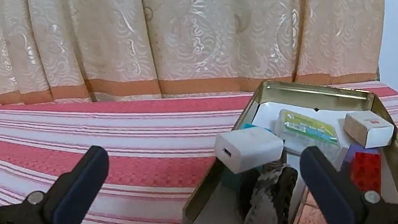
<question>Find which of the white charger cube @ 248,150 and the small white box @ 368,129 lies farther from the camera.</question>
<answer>small white box</answer>
